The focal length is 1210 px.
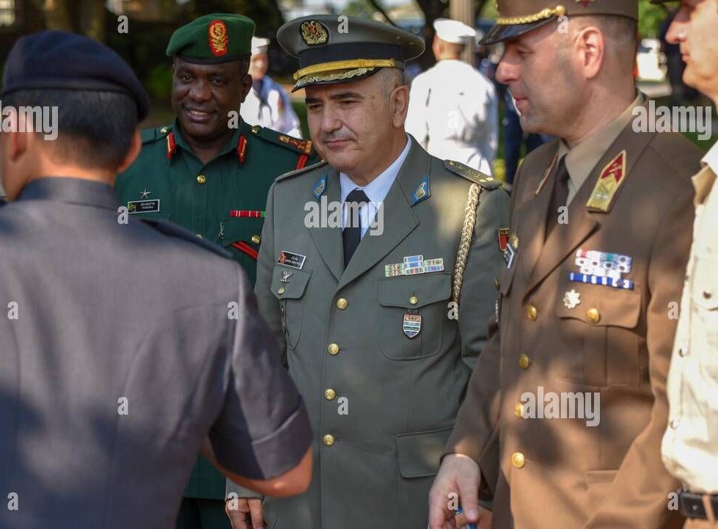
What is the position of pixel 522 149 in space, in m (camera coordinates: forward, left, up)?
(17.59, -2.38, 1.67)

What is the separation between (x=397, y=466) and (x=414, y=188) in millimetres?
909

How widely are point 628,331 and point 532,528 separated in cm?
59

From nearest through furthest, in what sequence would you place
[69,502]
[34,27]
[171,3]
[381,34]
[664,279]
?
[69,502] < [664,279] < [381,34] < [34,27] < [171,3]

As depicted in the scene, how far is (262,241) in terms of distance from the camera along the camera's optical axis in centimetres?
418

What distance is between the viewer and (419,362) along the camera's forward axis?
149 inches

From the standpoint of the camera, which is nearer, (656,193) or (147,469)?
(147,469)

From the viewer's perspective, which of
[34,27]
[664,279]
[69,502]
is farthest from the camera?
[34,27]

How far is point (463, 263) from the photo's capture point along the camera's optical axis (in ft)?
12.6

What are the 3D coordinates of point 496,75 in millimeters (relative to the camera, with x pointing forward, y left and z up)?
(3087, -350, 482)

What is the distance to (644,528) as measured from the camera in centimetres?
278

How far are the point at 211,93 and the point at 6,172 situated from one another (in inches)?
92.8

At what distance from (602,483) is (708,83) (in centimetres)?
101

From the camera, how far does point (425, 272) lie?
3.84 meters

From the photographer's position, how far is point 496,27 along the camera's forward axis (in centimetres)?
323

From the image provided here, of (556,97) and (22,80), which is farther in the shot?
(556,97)

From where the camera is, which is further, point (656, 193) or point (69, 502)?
point (656, 193)

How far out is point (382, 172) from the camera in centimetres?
403

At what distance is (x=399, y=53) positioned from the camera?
4103 millimetres

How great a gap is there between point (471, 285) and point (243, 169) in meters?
1.41

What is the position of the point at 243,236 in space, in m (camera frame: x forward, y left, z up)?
(4.74, 0.46, 0.11)

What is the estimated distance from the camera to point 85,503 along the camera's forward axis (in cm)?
232

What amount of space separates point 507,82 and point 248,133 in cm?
199
